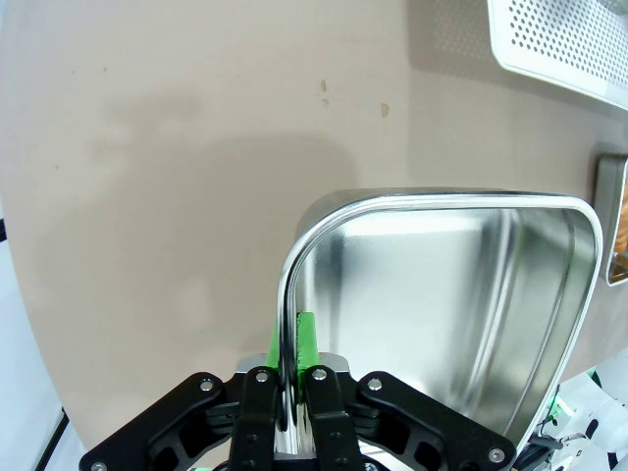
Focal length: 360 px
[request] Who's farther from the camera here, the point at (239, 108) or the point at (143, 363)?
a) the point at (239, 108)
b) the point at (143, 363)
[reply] b
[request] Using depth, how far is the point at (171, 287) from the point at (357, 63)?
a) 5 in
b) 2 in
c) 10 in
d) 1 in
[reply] c
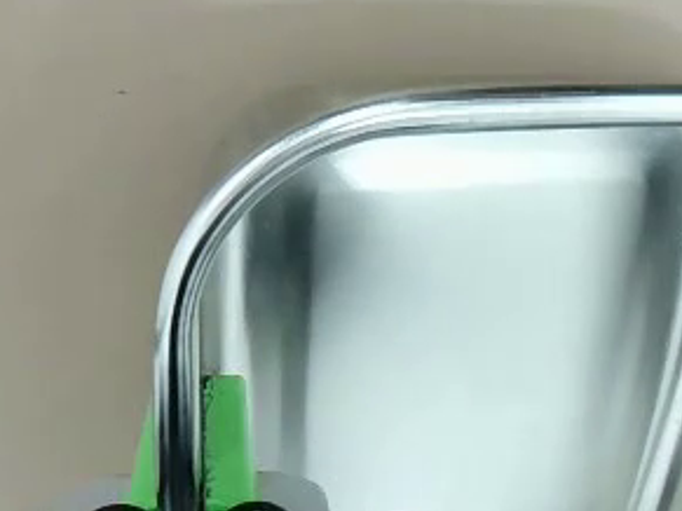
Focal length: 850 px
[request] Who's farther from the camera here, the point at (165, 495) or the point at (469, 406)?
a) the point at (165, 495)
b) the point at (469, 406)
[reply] b
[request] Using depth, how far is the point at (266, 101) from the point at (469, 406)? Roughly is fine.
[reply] 3 in
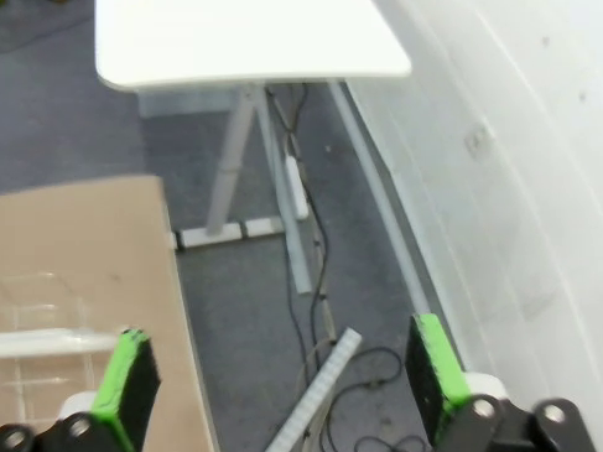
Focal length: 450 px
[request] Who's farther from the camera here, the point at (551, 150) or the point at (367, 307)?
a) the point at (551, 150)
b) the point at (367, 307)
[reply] b
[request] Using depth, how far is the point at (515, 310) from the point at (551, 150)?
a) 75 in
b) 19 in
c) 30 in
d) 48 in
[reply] b
